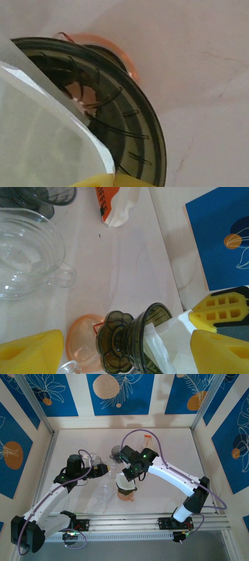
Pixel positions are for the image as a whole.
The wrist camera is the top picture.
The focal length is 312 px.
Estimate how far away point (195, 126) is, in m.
0.29
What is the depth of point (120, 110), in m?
0.14
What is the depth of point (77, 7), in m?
0.28
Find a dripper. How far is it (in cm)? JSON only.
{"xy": [124, 118], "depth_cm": 14.1}
